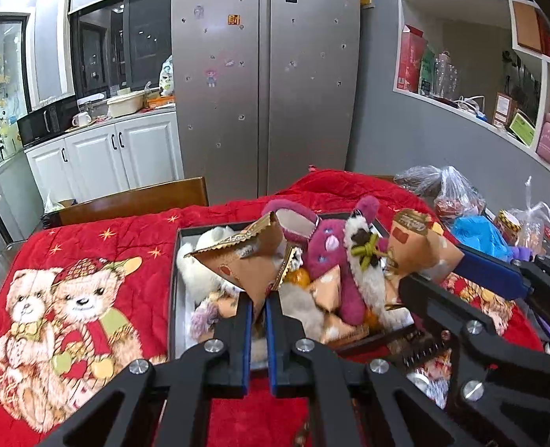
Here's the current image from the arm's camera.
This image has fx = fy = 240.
Please report the distance between the lens and the point at (x=344, y=138). Give it in centimetres. A rough figure will do. Tell me briefly.
The depth is 124 cm.
Estimate the camera's range to the point at (x=117, y=95). Give it in centimetres. A rough figure will do. Tell me briefly.
I'd estimate 133 cm.
what is distance of the point at (x=165, y=245) to the camera
Give it in centimetres. A rough figure will do. Tell me briefly.
Its depth is about 35 cm.
is the point at (x=288, y=207) more distant from the lens than the point at (x=266, y=239)
Yep
Estimate the distance between the camera and the point at (x=73, y=156). Give it in centimetres. A rough figure will do. Tell me briefly.
Depth: 122 cm.
Along the viewing direction, how far away is the point at (x=69, y=130), in centimetres? A rough figure will do. Tell me briefly.
114 cm, roughly.
